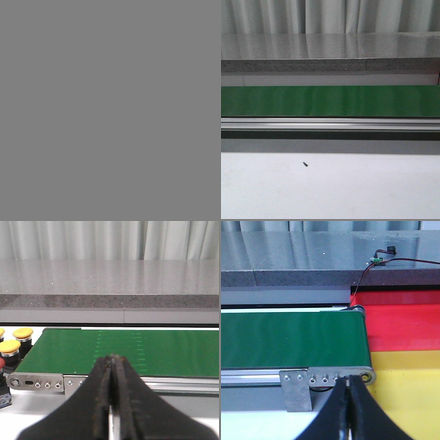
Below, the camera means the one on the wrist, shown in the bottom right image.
Tell me whether the jaws would still fall short of the red tray near [425, 319] once pushed 900 millimeters along their axis. Return a boolean.
False
You're trying to reach the red tray near [425, 319]. Move left or right? Answer in a sentence.
The red tray near [425, 319] is positioned to the gripper's right.
Would the gripper still be short of the yellow tray near [434, 389] after advancing 370 millimeters in the direction it points? Return a boolean.
False
Operator question: is the yellow tray near [434, 389] on the right of the gripper? Return a boolean.
True
